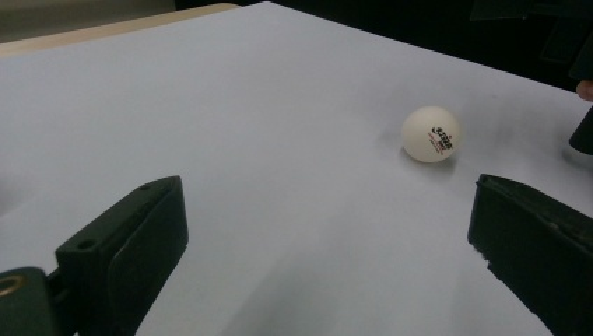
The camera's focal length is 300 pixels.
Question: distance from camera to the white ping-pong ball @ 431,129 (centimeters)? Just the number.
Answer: 20

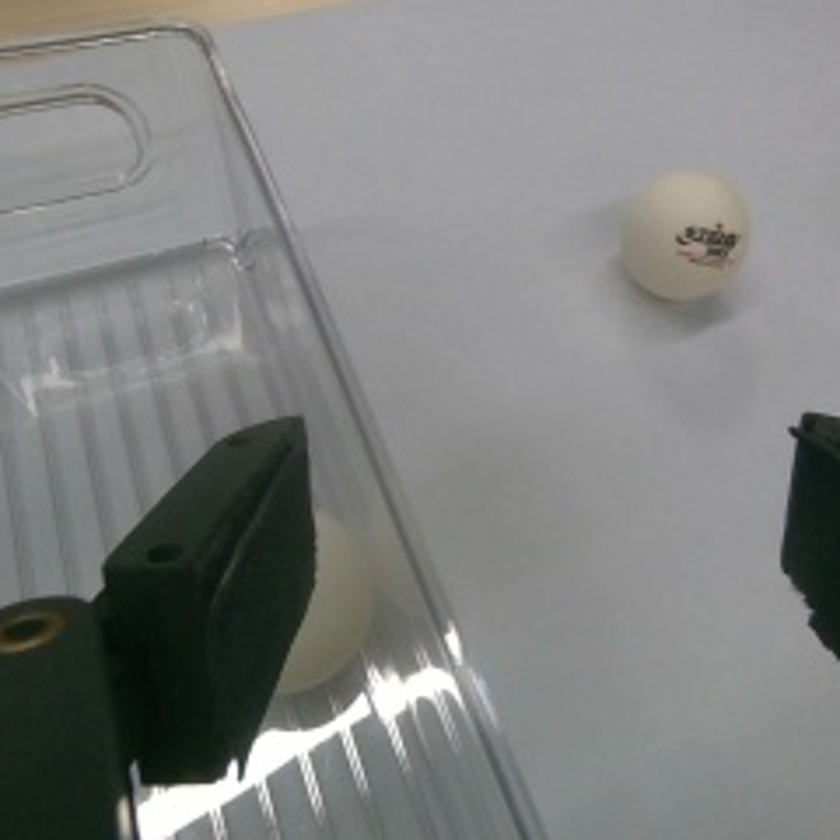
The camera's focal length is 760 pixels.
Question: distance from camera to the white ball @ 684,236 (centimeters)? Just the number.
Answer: 22

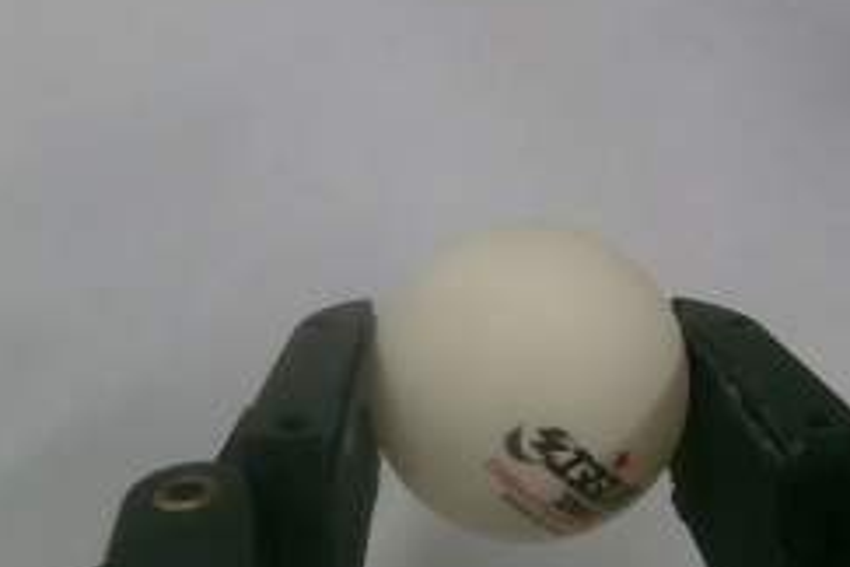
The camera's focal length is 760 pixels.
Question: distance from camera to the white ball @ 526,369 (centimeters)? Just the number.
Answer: 7

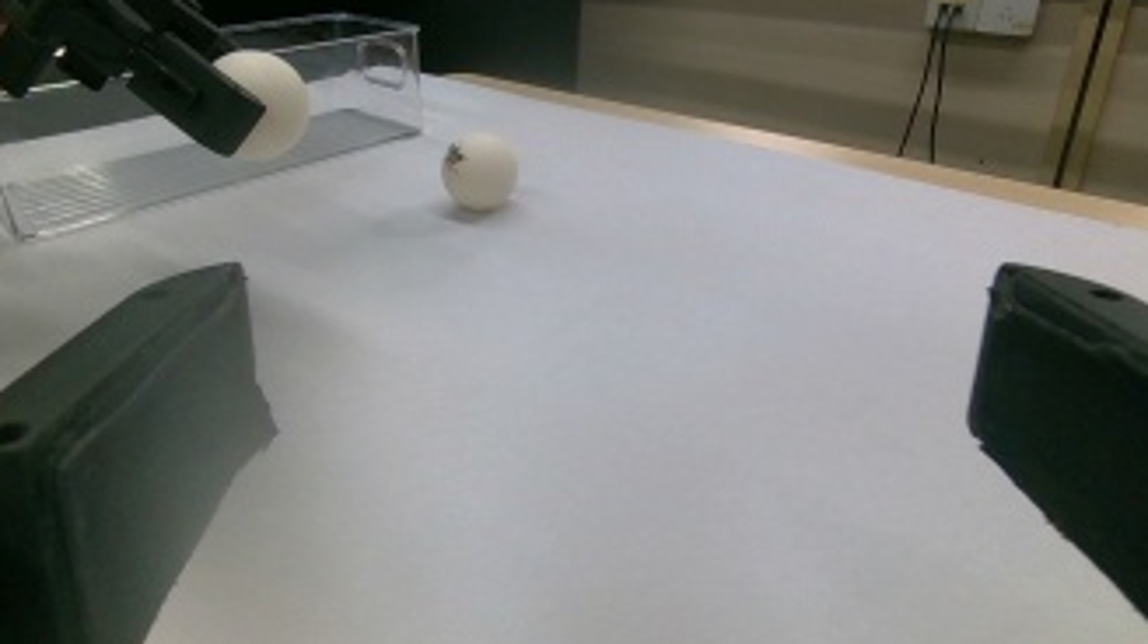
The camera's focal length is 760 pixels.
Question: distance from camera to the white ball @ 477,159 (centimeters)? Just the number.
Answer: 38

